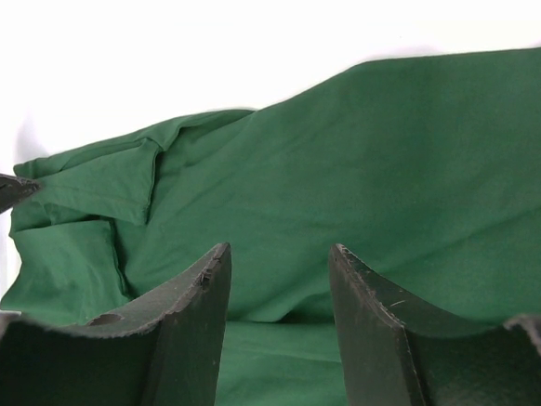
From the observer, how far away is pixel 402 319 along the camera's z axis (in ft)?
0.24

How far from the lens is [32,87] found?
477mm

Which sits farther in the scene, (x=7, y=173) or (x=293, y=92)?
(x=7, y=173)

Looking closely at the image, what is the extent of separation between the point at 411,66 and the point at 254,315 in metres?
0.23

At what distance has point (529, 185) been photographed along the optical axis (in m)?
0.21

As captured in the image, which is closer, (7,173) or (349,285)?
(349,285)

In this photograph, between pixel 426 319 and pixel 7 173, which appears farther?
pixel 7 173

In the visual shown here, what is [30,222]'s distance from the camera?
18.39 inches

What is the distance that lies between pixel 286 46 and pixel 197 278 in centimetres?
24.5

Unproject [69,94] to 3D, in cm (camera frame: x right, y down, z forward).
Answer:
(-23.9, -12.9, 43.9)

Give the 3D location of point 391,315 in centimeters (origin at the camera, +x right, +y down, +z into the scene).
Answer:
(2.6, 2.4, 7.5)

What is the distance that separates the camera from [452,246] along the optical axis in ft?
0.78

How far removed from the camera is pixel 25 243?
46.9cm

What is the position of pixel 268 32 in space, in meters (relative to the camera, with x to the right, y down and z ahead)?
(-0.002, -0.143, 0.305)

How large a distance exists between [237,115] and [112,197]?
0.17 m

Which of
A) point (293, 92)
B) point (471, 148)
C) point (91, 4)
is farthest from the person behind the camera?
point (91, 4)

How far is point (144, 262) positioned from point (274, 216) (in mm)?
159

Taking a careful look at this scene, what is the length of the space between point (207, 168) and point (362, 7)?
18.2 cm

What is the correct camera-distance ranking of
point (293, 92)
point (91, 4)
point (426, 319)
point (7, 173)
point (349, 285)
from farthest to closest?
point (7, 173) → point (91, 4) → point (293, 92) → point (349, 285) → point (426, 319)

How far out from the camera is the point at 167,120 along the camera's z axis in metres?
0.36

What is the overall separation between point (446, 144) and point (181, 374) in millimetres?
220

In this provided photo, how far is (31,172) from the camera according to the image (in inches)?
17.82

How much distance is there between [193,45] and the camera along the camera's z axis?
344 mm
